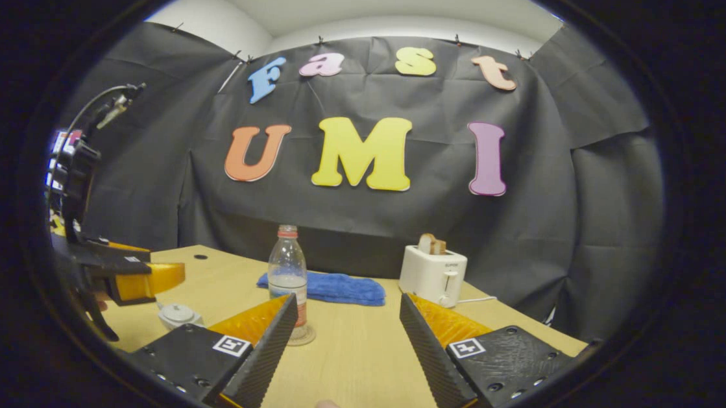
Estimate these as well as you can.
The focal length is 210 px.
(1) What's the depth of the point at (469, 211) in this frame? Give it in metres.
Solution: 0.627
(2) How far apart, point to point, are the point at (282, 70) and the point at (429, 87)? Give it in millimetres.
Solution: 840
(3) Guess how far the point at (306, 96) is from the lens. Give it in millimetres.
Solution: 830
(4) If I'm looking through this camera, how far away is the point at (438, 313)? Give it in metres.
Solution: 0.107
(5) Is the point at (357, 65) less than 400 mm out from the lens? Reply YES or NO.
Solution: NO
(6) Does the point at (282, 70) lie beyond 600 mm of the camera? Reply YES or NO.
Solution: YES
